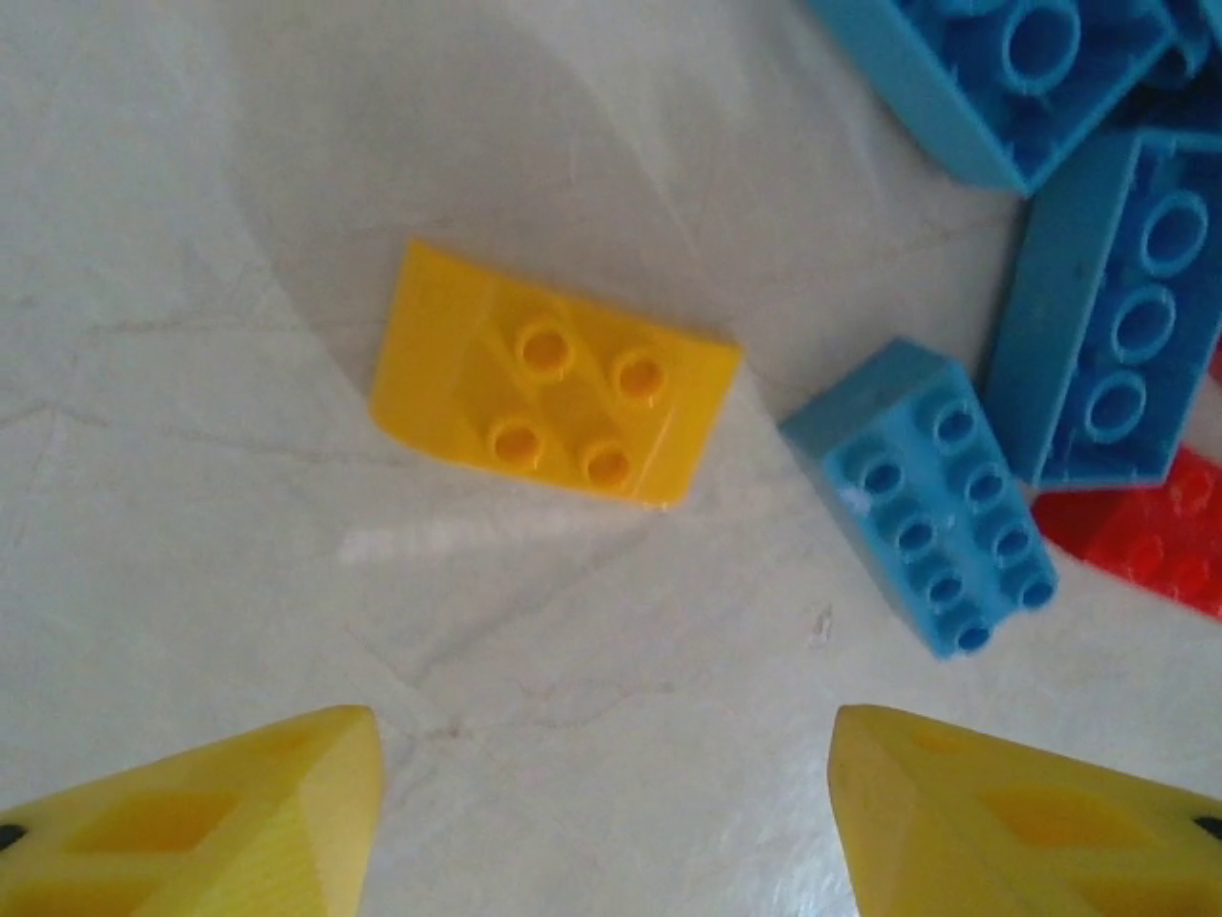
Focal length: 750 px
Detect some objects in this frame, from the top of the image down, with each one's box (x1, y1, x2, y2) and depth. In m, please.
1. blue toy brick: [808, 0, 1176, 195], 0.117 m
2. blue toy brick: [983, 128, 1222, 489], 0.136 m
3. yellow toy brick: [370, 243, 741, 506], 0.119 m
4. blue toy brick: [781, 340, 1058, 657], 0.139 m
5. red toy brick: [1033, 447, 1222, 621], 0.160 m

